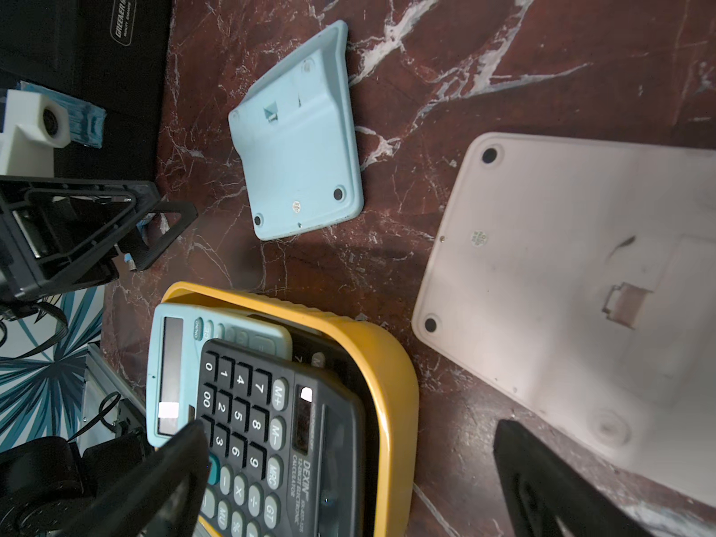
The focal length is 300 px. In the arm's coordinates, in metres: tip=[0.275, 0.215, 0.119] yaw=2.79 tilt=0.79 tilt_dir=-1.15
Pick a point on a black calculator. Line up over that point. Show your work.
Black calculator: pixel (280, 412)
Spot straight below the gripper: (454, 365)
Error right in the image ≈ -0.085 m
Error up in the image ≈ -0.026 m
Image right, in the arm's axes = (cos(yaw), sin(yaw)) = (cos(2.79), sin(2.79)) = (-0.939, 0.344)
Image up, in the arm's axes = (-sin(yaw), cos(yaw)) = (-0.344, -0.939)
Move = error right * image right + error up * image up = -0.085 * (-0.939, 0.344) + (-0.026) * (-0.344, -0.939) = (0.089, -0.005) m
New position = tip + move = (0.275, 0.215) + (0.089, -0.005) = (0.364, 0.210) m
Distance to move = sqrt(0.089^2 + (-0.005)^2) = 0.089 m
Lined up already (within 0.02 m)? 0.089 >= 0.02, so no
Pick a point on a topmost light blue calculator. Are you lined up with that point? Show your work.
Topmost light blue calculator: pixel (185, 325)
Spot straight below the gripper: (454, 365)
Error right in the image ≈ -0.212 m
Error up in the image ≈ 0.013 m
Image right, in the arm's axes = (cos(yaw), sin(yaw)) = (cos(2.79), sin(2.79)) = (-0.939, 0.344)
Image up, in the arm's axes = (-sin(yaw), cos(yaw)) = (-0.344, -0.939)
Move = error right * image right + error up * image up = -0.212 * (-0.939, 0.344) + 0.013 * (-0.344, -0.939) = (0.195, -0.085) m
New position = tip + move = (0.275, 0.215) + (0.195, -0.085) = (0.470, 0.130) m
Distance to move = sqrt(0.195^2 + (-0.085)^2) = 0.213 m
Lined up (within 0.02 m)? 0.213 >= 0.02, so no
